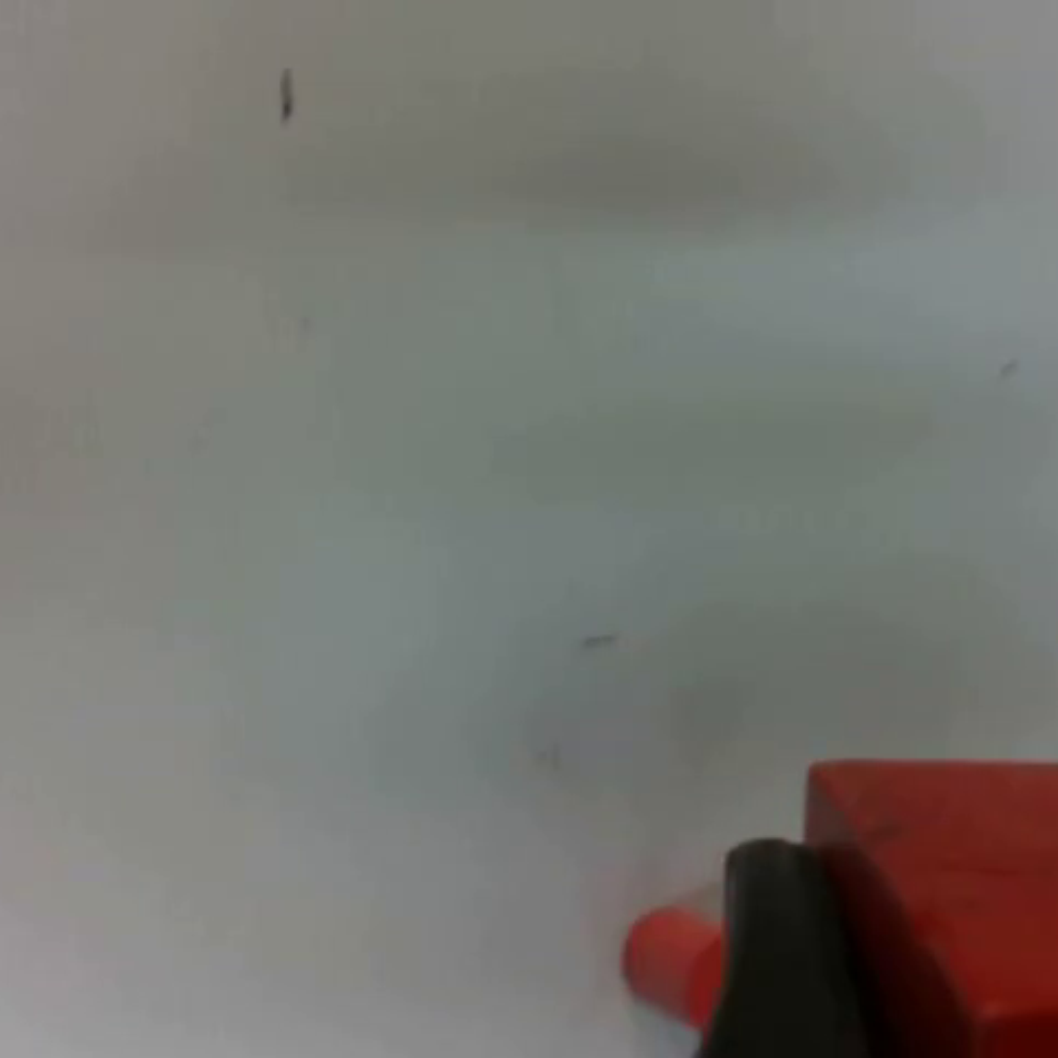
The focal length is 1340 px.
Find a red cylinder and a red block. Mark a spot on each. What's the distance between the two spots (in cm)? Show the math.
Red cylinder: pixel (673, 957), depth ≈ 36.9 cm
Red block: pixel (1045, 909), depth ≈ 9.3 cm
Difference in the image plane ≈ 8.4 cm
Depth difference = 36.9 - 9.3 = 27.6 cm
Distance = √(difference in the image plane² + depth difference²) = √(8.4² + 27.6²) = 28.8 cm
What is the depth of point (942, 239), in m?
0.462
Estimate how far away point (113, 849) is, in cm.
36.8
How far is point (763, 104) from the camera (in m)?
0.448
